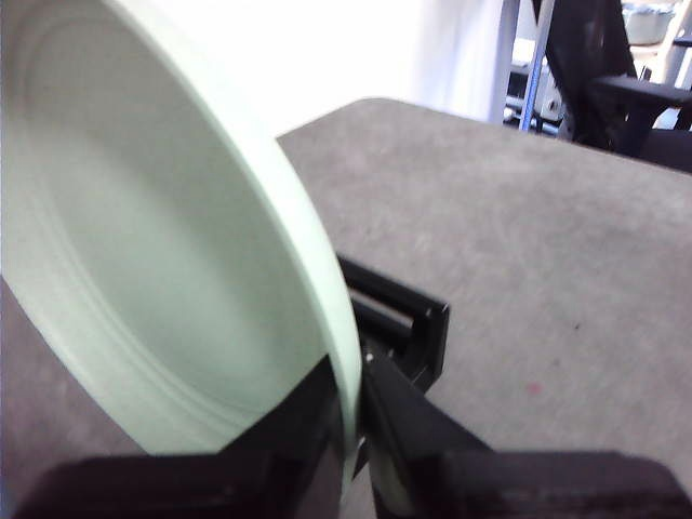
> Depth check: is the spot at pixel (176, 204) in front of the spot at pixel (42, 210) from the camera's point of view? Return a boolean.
True
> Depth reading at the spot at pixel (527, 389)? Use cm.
Approximately 40 cm.
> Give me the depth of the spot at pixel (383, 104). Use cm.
About 90 cm.
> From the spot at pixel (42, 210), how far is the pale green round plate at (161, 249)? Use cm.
Around 6 cm.
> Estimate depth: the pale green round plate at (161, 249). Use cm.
The pale green round plate at (161, 249) sits about 16 cm away.
